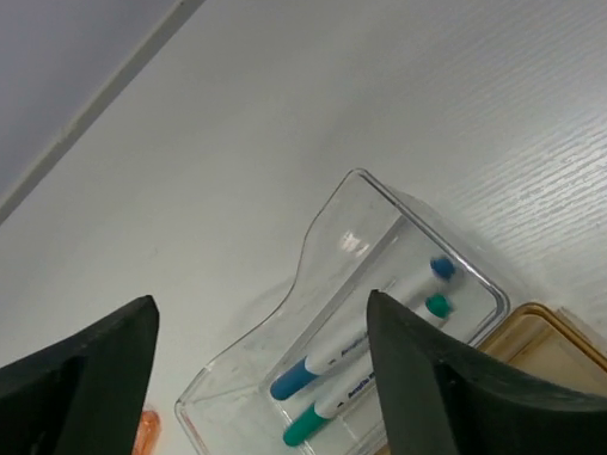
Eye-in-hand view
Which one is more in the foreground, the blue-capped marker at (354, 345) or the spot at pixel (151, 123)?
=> The blue-capped marker at (354, 345)
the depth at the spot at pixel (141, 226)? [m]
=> 0.373 m
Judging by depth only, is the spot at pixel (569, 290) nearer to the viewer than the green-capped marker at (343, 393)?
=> Yes
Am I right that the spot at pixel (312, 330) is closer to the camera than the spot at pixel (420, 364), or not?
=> No
